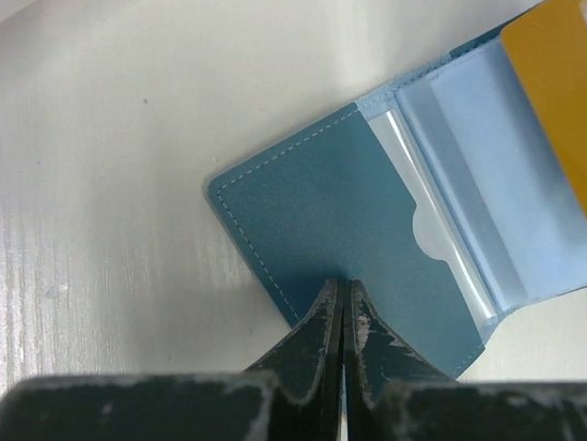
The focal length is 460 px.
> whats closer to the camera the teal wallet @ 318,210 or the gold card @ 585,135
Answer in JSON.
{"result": "gold card"}
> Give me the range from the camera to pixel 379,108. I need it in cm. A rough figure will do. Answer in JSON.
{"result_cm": 16}
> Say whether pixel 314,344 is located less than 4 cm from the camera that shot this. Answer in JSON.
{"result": false}
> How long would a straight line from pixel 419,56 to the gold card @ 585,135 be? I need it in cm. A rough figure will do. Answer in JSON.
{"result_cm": 7}
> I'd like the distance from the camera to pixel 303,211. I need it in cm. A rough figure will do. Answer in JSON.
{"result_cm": 15}
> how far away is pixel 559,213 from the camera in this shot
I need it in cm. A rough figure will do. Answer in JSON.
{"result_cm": 16}
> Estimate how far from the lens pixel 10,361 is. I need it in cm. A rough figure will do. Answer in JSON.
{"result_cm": 13}
